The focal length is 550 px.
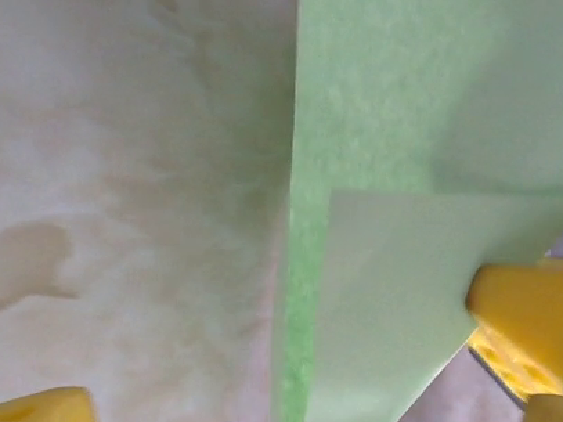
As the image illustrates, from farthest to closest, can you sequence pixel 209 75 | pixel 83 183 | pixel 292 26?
pixel 292 26
pixel 209 75
pixel 83 183

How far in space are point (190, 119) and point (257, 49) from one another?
0.050 m

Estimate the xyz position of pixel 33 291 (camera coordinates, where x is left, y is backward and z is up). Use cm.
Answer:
(7.9, -17.7, -2.6)

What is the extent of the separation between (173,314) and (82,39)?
10.7 cm

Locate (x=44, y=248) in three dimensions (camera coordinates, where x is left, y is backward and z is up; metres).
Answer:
(0.076, -0.178, -0.012)

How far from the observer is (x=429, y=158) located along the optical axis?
169 mm

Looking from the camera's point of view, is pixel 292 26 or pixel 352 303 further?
pixel 292 26

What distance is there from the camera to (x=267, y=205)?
10.06 inches

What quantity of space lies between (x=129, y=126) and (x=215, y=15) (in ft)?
0.203

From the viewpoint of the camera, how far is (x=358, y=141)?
168 millimetres

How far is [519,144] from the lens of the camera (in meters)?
0.172

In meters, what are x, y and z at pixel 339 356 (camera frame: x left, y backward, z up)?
(-0.015, -0.139, -0.037)

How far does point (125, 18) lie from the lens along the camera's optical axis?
0.193 m

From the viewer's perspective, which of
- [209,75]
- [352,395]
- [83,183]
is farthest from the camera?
[209,75]

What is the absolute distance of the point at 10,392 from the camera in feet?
0.569

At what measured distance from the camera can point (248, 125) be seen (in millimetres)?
242

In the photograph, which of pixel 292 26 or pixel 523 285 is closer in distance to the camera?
pixel 523 285

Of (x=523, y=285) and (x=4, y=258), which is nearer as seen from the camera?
(x=523, y=285)

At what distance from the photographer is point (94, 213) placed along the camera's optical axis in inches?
7.50

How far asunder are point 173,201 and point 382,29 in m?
0.101

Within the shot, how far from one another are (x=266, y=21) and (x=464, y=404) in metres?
0.366

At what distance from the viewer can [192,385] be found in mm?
230

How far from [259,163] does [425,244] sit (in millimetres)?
116
